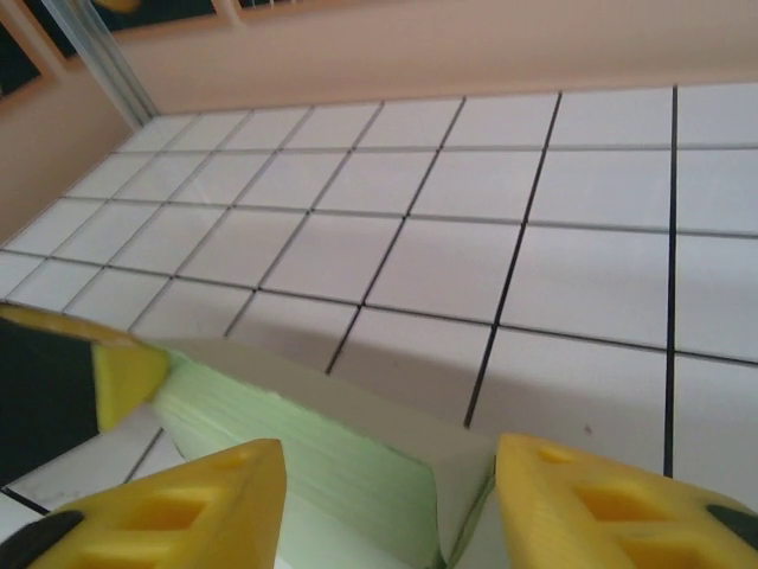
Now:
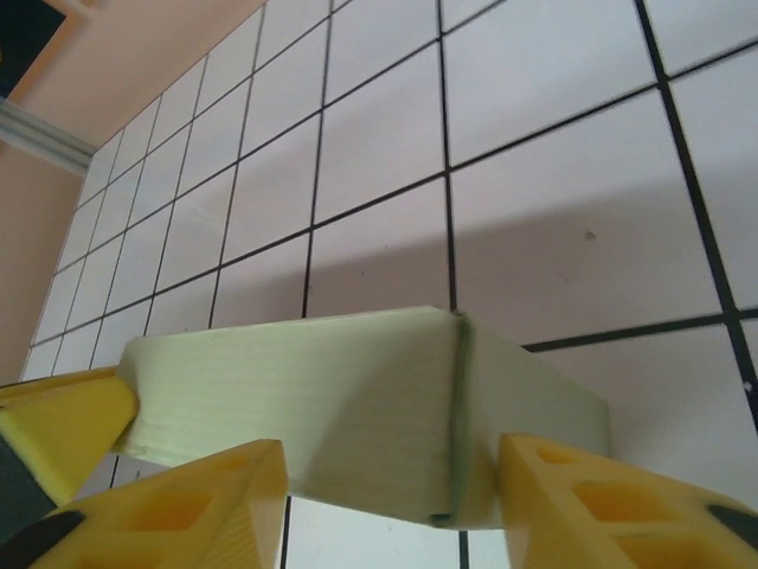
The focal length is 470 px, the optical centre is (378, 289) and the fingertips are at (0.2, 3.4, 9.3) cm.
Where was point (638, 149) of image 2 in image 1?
[642, 385]
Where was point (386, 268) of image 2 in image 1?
[417, 372]
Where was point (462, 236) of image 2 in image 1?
[491, 378]
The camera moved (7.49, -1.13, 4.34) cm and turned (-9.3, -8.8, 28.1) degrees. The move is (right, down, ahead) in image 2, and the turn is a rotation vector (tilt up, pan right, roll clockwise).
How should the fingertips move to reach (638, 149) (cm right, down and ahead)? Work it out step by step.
Same point in image 1: (642, 385)
Lens distortion: small
Without the rotation = (642, 385) rotated by (9.3, 8.8, -28.1) degrees = (742, 148)
Shift in x = 742 - 638 = 104 px
Pixels from centre = 742 - 378 = 364 px
Depth = (focal length · move right - pixels from centre · move ahead) / shift = (470 · 7.49 - 364 · 4.34) / 104 = (3520.3 - 1579.76) / 104 = 1940.54 / 104 = 18.7 cm
Right of the camera ≈ 10.5 cm
Down from the camera ≈ -5.6 cm
From the fingertips = (right, down, depth) - fingertips = (10.5, -5.6, 18.7) - (0.2, 3.4, 9.3) = (10.3, -9.0, 9.4) cm
Between the fingers? no
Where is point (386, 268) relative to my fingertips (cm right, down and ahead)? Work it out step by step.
Same point in image 1: (417, 372)
Lens distortion: small
Without the rotation = (417, 372) rotated by (9.3, 8.8, -28.1) degrees = (505, 253)
Shift in x = 505 - 386 = 119 px
Pixels from centre = 505 - 378 = 127 px
Depth = (focal length · move right - pixels from centre · move ahead) / shift = (470 · 7.49 - 127 · 4.34) / 119 = (3520.3 - 551.18) / 119 = 2969.12 / 119 = 25.0 cm
Right of the camera = (x - centre x) · depth / focal length = (386 - 378) · 25.0 / 470 = 0.4 cm
Down from the camera = (y - centre y) · depth / focal length = (268 - 289) · 25.0 / 470 = -1.1 cm
From the fingertips = (right, down, depth) - fingertips = (0.4, -1.1, 25.0) - (0.2, 3.4, 9.3) = (0.2, -4.5, 15.7) cm
Between the fingers? no
